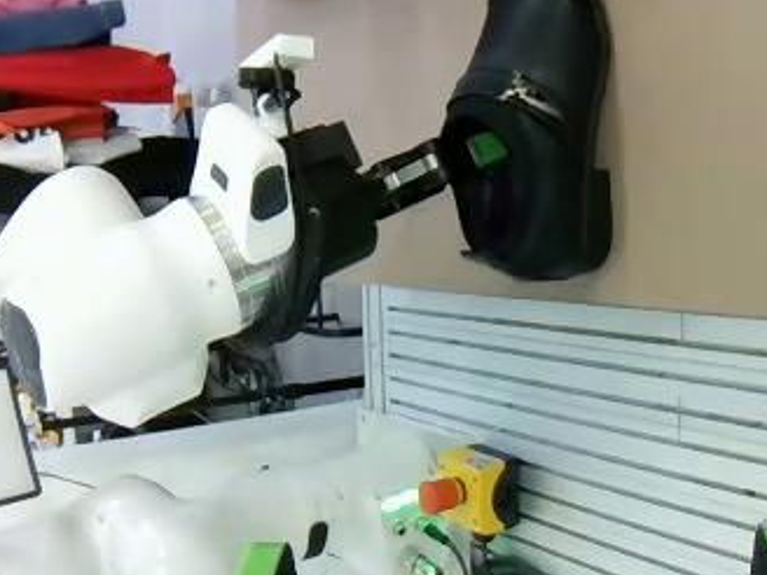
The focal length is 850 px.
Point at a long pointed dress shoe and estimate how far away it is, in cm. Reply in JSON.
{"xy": [524, 108], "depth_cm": 54.1}
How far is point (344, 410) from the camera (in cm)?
138.3
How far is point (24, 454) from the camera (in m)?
1.01
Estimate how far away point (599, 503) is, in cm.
82.5
